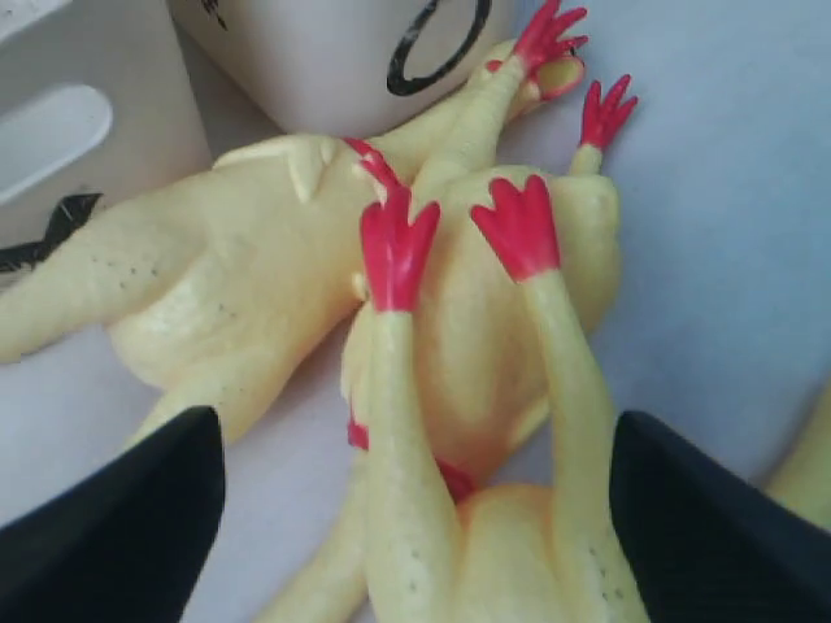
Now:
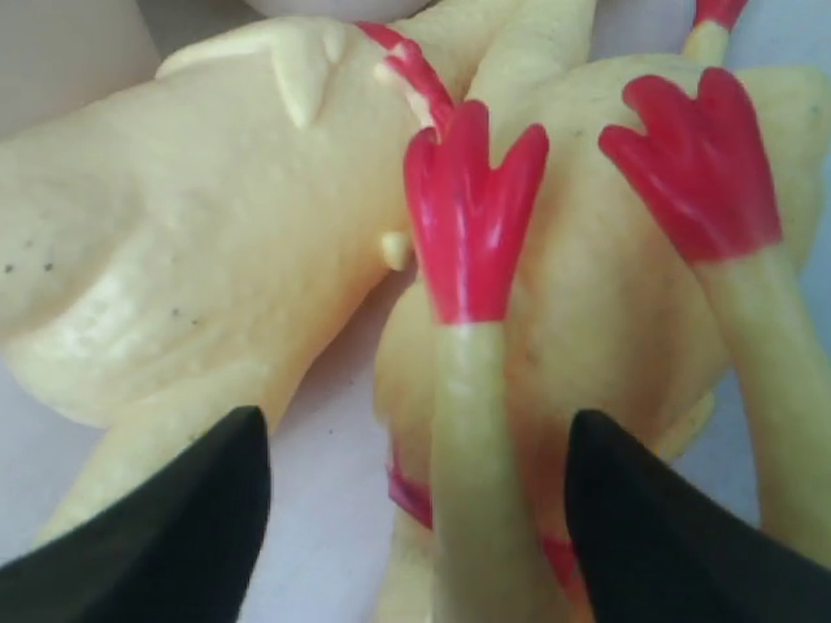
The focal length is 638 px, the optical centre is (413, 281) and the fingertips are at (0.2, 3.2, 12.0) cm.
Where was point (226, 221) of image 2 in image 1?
[255, 255]
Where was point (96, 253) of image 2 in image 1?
[180, 266]
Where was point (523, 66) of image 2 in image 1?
[443, 170]
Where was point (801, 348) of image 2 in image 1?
[567, 323]
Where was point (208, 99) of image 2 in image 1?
[247, 181]
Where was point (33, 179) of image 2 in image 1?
[149, 222]
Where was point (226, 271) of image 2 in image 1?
[252, 286]
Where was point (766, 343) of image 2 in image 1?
[550, 321]
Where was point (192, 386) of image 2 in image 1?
[227, 358]
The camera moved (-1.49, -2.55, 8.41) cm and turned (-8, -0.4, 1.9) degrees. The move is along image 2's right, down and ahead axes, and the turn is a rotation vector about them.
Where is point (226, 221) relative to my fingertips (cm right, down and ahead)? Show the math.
Match in image 1: (255, 255)
Lens distortion: small
Without the rotation = (255, 255) rotated by (8, 0.4, -1.9) degrees = (255, 170)
Shift in y = 170 − 221 = -51 px
Pixels from centre = 170 − 281 = -111 px
Depth = (focal length × move down − pixels from centre × move ahead) ÷ shift = (638 × (-2.55) − (-111) × 8.41) ÷ (-51) = (-1626.9 − (-933.51)) ÷ (-51) = -693.39 ÷ (-51) = 13.6 cm
Right of the camera = (x − centre x) × depth ÷ focal length = (226 − 413) × 13.6 ÷ 638 = -4.0 cm
Down from the camera = (y − centre y) × depth ÷ focal length = (221 − 281) × 13.6 ÷ 638 = -1.3 cm
Offset = (right, down, depth) − fingertips = (-4.0, -1.3, 13.6) − (0.2, 3.2, 12.0) = (-4.2, -4.5, 1.6) cm
Between the fingers? no
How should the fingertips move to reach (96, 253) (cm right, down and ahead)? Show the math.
Match in image 1: (180, 266)
Lens distortion: small
Without the rotation = (180, 266) rotated by (8, 0.4, -1.9) degrees = (180, 184)
Shift in x = 180 − 96 = 84 px
Pixels from centre = 180 − 413 = -233 px
Depth = (focal length × move right − pixels from centre × move ahead) ÷ shift = (638 × (-1.49) − (-233) × 8.41) ÷ 84 = (-950.62 − (-1959.53)) ÷ 84 = 1008.91 ÷ 84 = 12.0 cm
Right of the camera = (x − centre x) × depth ÷ focal length = (96 − 413) × 12.0 ÷ 638 = -6.0 cm
Down from the camera = (y − centre y) × depth ÷ focal length = (253 − 281) × 12.0 ÷ 638 = -0.5 cm
Offset = (right, down, depth) − fingertips = (-6.0, -0.5, 12.0) − (0.2, 3.2, 12.0) = (-6.2, -3.7, 0.0) cm
Between the fingers? no
